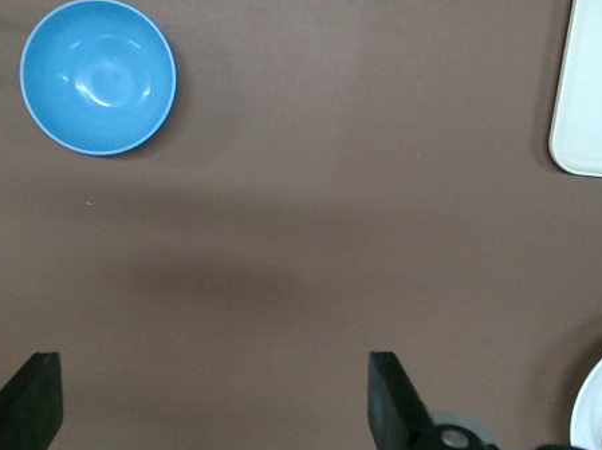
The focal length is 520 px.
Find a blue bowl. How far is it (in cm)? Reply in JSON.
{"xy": [98, 72], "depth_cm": 48.3}
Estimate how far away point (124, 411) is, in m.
0.54
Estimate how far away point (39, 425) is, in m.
0.13
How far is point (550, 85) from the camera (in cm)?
51.0
